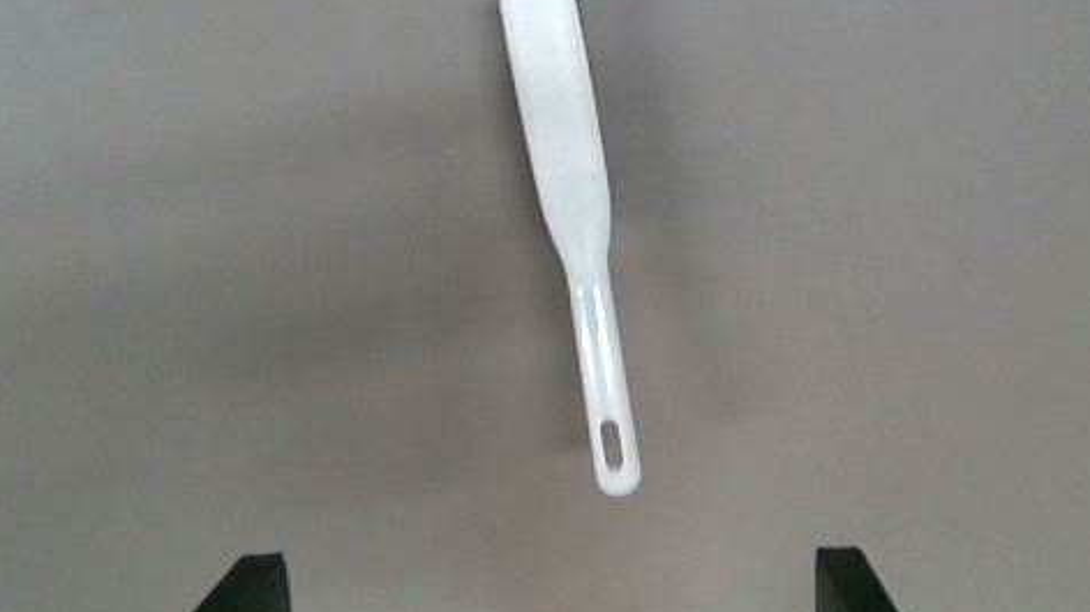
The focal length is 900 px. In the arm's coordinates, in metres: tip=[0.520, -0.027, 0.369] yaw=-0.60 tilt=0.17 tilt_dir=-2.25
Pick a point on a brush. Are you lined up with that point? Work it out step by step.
Brush: at (562, 144)
Where the gripper would land: (594, 174)
Gap right in the picture ≈ -0.016 m
Gap up in the picture ≈ 0.017 m
Picture right, in the arm's axes = (cos(yaw), sin(yaw)) = (cos(-0.60), sin(-0.60)) = (0.825, -0.565)
Picture up, in the arm's axes = (-sin(yaw), cos(yaw)) = (0.565, 0.825)
Move = gap right × picture right + gap up × picture up = -0.016 × (0.825, -0.565) + 0.017 × (0.565, 0.825) = (-0.004, 0.023) m
New position = tip + move = (0.520, -0.027) + (-0.004, 0.023) = (0.516, -0.004) m
Length of the move = √((-0.004)² + 0.023²) = 0.023 m
Lined up (within 0.02 m)? 0.023 ≥ 0.02, so no
